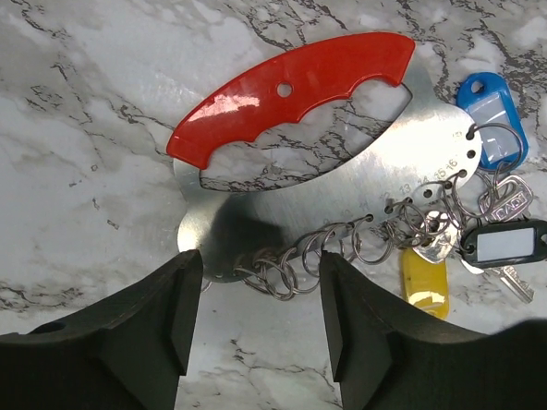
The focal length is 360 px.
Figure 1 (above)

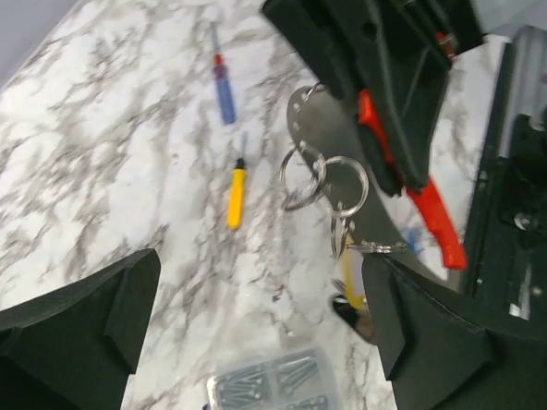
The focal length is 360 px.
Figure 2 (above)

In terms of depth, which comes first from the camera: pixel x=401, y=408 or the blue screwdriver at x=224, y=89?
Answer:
Pixel x=401, y=408.
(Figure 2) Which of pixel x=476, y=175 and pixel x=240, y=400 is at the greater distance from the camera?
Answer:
Pixel x=476, y=175.
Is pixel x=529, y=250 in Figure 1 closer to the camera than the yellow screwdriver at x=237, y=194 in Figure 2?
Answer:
Yes.
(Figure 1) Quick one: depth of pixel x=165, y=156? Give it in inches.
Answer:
7 inches.
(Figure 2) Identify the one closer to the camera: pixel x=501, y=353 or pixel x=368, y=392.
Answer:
Pixel x=501, y=353.
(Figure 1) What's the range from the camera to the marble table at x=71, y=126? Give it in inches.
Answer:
7 inches.
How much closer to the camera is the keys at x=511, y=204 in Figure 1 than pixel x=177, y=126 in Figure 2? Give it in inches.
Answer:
14 inches.
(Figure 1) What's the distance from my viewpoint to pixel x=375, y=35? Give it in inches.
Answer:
6 inches.
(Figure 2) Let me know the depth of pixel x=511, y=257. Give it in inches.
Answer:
19 inches.
